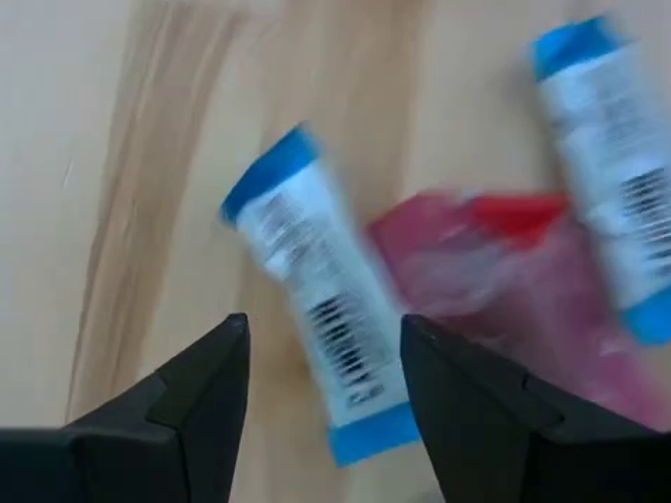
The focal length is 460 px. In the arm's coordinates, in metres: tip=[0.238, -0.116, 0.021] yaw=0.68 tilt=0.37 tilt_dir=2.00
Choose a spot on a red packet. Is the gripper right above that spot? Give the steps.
Red packet: at (493, 278)
Going straight down, the gripper lands at: (318, 325)
Error right in the image ≈ 0.054 m
Error up in the image ≈ 0.011 m
Image right, in the arm's axes = (cos(yaw), sin(yaw)) = (cos(0.68), sin(0.68)) = (0.778, 0.629)
Image up, in the arm's axes = (-sin(yaw), cos(yaw)) = (-0.629, 0.778)
Move = error right · image right + error up · image up = 0.054 · (0.778, 0.629) + 0.011 · (-0.629, 0.778) = (0.035, 0.043) m
New position = tip + move = (0.238, -0.116) + (0.035, 0.043) = (0.273, -0.073) m
Length of the move = √(0.035² + 0.043²) = 0.055 m
Lined up (within 0.02 m)? 0.055 ≥ 0.02, so no
